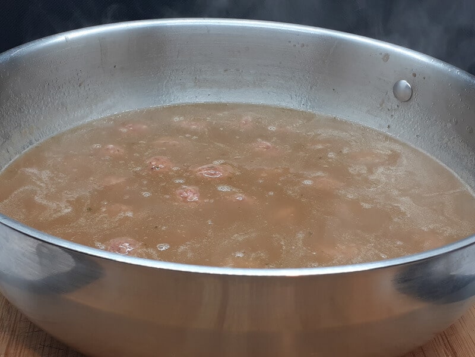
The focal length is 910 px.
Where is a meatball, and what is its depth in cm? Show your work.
Position in the image: (213, 171)
Opposite edges: (191, 169), (231, 171)
Apparent size = sqrt((231 - 191)**2 + (171 - 169)**2) = 40 px
Actual size ~ 2.7 cm
Distance = focal length * actual size / apparent size = 910 * 2.7 / 40 = 61.4 cm
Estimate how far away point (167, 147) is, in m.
0.642
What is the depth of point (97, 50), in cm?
69.2
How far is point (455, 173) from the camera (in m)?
0.644
